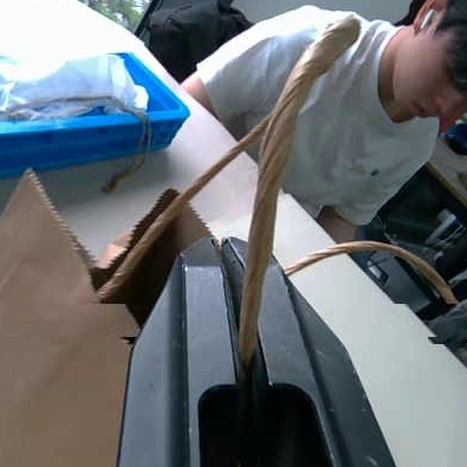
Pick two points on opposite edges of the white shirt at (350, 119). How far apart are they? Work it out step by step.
Physical span ~ 41.8 cm
Edges: (261, 22), (406, 179)
Span in the image = sqrt((406 - 261)**2 + (179 - 22)**2) = 214 px
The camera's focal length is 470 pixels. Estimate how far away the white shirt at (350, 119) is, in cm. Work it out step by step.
Depth = focal length * physical span / span in the image = 470 * 41.8 / 214 = 91.8 cm
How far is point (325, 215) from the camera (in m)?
1.019
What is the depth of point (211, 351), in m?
0.063
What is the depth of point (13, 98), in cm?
36.1
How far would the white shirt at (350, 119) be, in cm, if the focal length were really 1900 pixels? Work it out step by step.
Depth = focal length * physical span / span in the image = 1900 * 41.8 / 214 = 371.1 cm
